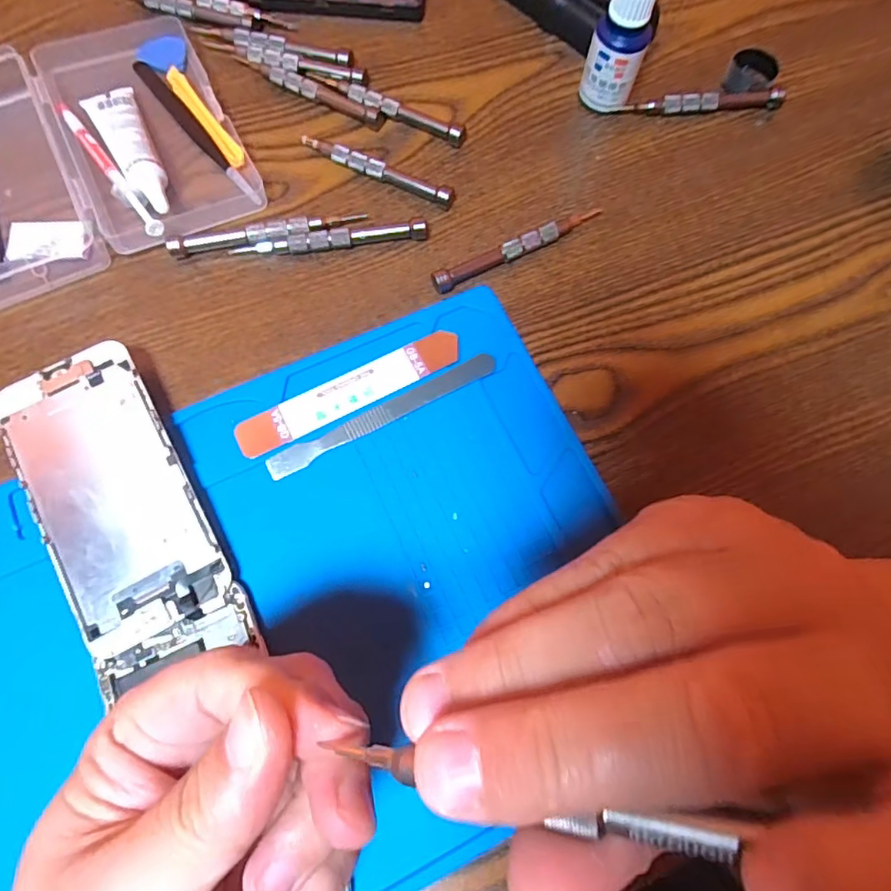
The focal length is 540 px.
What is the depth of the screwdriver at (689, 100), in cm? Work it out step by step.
Opposite edges: (614, 109), (785, 97)
True size parallel to the image plane ≈ 10.3 cm
Size in pixels = √((785 − 614)² + (109 − 97)²) = 171 px
Depth = focal length × true size ÷ size in pixels = 540 × 10.3 ÷ 171 = 32.5 cm
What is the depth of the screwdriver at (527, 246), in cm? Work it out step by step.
Opposite edges: (433, 287), (601, 212)
True size parallel to the image plane ≈ 10.1 cm
Size in pixels = √((601 − 433)² + (287 − 212)²) = 184 px
Depth = focal length × true size ÷ size in pixels = 540 × 10.1 ÷ 184 = 29.6 cm
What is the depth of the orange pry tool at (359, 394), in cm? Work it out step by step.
Opposite edges: (238, 444), (458, 343)
True size parallel to the image plane ≈ 12.1 cm
Size in pixels = √((458 − 238)² + (444 − 343)²) = 242 px
Depth = focal length × true size ÷ size in pixels = 540 × 12.1 ÷ 242 = 27.0 cm
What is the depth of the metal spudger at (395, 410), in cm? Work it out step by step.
Opposite edges: (269, 472), (494, 359)
True size parallel to the image plane ≈ 12.5 cm
Size in pixels = √((494 − 269)² + (472 − 359)²) = 252 px
Depth = focal length × true size ÷ size in pixels = 540 × 12.5 ÷ 252 = 26.8 cm
